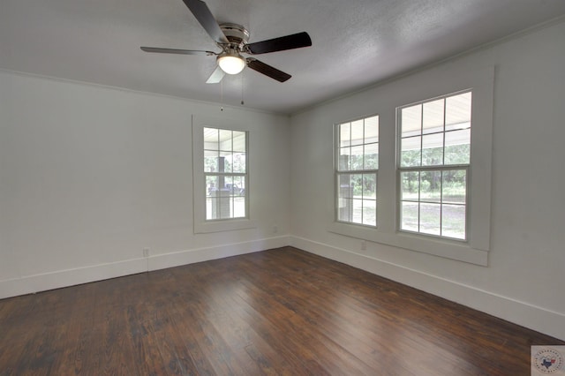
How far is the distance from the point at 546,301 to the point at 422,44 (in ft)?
8.47

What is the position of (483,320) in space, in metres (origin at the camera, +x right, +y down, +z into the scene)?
(1.90, 1.26, 2.45)

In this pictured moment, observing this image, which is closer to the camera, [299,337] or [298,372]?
[298,372]

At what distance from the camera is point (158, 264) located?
154 inches

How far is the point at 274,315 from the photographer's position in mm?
2559

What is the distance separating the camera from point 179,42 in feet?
8.05

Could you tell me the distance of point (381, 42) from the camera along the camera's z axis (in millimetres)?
2473

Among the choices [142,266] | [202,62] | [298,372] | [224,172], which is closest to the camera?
[298,372]

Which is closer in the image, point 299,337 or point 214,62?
point 299,337

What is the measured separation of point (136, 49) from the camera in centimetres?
259

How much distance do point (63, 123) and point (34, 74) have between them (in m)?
0.59

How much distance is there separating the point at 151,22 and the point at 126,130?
201 centimetres

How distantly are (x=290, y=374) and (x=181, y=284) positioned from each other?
2.08 m

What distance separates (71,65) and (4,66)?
729mm

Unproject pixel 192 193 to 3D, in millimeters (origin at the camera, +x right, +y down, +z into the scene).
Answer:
(-1476, 94, 4207)

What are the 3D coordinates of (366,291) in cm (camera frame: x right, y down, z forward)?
(101, 124, 309)

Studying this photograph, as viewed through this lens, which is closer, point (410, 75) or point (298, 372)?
point (298, 372)

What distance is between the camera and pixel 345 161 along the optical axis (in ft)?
13.9

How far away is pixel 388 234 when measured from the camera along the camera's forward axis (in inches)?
137

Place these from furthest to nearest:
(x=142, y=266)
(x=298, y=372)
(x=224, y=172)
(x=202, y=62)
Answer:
(x=224, y=172)
(x=142, y=266)
(x=202, y=62)
(x=298, y=372)

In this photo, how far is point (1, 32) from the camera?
222cm

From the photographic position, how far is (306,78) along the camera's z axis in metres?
3.34

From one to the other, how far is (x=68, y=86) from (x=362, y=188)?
422 centimetres
